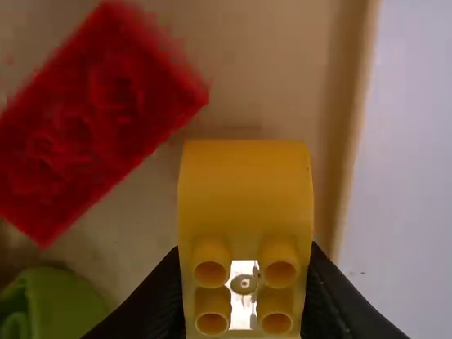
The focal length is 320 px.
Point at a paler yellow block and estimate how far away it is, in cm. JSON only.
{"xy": [245, 198], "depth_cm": 7.5}
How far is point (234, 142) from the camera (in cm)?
8.8
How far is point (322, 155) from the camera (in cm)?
10.9
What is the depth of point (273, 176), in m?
0.08
